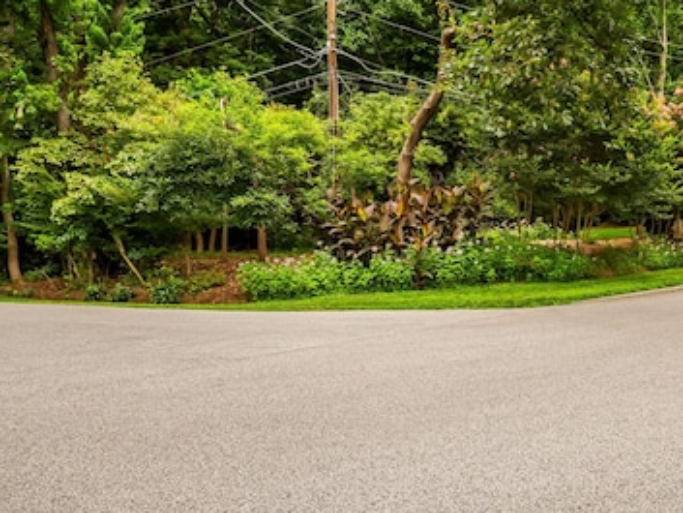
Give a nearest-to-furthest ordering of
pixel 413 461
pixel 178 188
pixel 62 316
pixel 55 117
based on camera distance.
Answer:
pixel 413 461 → pixel 62 316 → pixel 178 188 → pixel 55 117

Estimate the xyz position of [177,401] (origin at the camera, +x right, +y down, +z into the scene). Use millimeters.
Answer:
(-1042, 956, 3858)

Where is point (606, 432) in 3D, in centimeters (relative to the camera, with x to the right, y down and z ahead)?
(150, 100, 284)

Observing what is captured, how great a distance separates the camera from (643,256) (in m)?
10.2

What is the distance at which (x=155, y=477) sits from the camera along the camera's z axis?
2774 millimetres

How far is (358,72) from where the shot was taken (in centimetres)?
2128

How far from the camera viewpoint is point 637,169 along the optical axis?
8847 mm

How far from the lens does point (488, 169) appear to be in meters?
9.83

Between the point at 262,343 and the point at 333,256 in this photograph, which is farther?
the point at 333,256

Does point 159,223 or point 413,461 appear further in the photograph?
point 159,223

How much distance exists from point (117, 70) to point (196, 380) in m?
9.08

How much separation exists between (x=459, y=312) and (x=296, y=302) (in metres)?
2.64

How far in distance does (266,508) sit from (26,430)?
1809 millimetres

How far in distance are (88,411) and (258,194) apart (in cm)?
654

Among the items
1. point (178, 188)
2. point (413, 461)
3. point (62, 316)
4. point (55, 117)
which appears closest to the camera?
point (413, 461)

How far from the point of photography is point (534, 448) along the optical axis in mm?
2742

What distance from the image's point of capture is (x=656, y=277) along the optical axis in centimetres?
888

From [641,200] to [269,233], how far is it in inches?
358

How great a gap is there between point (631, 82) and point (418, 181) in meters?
5.46

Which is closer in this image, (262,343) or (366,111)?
(262,343)

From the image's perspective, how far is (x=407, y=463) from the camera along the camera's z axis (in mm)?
2686

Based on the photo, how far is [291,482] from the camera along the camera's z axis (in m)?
2.59

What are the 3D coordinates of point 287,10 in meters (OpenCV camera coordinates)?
(-2.02, -9.97, 22.24)
